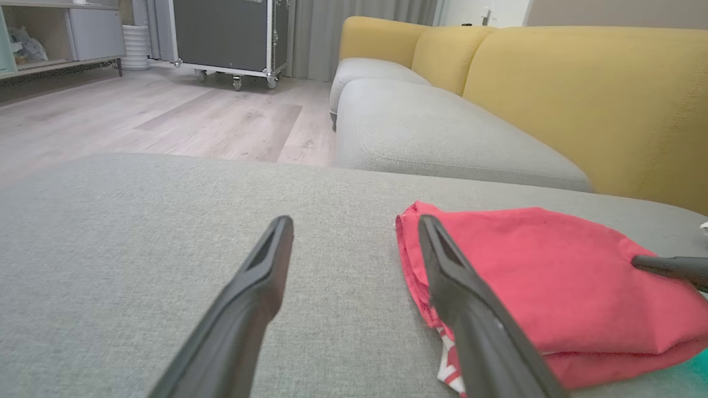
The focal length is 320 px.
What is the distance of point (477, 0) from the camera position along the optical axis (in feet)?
7.451

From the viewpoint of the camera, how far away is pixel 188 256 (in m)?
0.242

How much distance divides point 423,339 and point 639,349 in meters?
0.138

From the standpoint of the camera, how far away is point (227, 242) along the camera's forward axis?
26.3 centimetres

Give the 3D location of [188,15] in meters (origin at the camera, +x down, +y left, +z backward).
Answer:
(-1.312, 1.176, -2.232)

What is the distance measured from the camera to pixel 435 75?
2.012 metres

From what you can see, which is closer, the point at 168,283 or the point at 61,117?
the point at 168,283

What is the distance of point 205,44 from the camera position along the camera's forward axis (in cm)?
232.6

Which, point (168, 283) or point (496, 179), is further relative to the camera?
point (496, 179)

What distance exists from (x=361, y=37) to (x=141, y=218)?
8.836ft

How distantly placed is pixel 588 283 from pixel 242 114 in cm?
198.9

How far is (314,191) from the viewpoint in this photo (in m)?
0.367

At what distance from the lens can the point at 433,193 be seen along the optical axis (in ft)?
1.318

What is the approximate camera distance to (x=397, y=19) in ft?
10.763

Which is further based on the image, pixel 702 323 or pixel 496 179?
pixel 496 179

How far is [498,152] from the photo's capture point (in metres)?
0.709

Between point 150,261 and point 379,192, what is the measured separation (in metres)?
0.243

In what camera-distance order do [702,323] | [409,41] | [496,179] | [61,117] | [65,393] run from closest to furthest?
[65,393]
[702,323]
[496,179]
[61,117]
[409,41]

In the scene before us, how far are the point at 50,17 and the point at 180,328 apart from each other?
2712 mm

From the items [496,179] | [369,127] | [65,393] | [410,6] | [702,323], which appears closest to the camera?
[65,393]

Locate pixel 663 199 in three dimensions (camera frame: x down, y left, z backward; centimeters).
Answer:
(0.1, -67.1, -66.6)

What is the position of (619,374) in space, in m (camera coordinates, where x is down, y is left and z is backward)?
(0.111, -0.167, -0.192)

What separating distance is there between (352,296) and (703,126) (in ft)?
2.651
